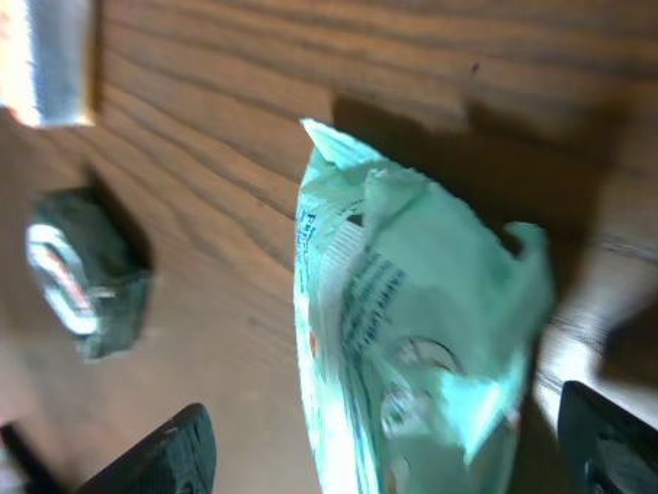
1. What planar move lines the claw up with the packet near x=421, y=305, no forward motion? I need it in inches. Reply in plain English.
0.4 in right and 1.0 in up in the tool frame.
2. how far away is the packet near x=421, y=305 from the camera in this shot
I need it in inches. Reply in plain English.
It's roughly 3.6 in from the lens.
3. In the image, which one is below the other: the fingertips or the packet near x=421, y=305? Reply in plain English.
The fingertips appear below the packet near x=421, y=305 in the image.
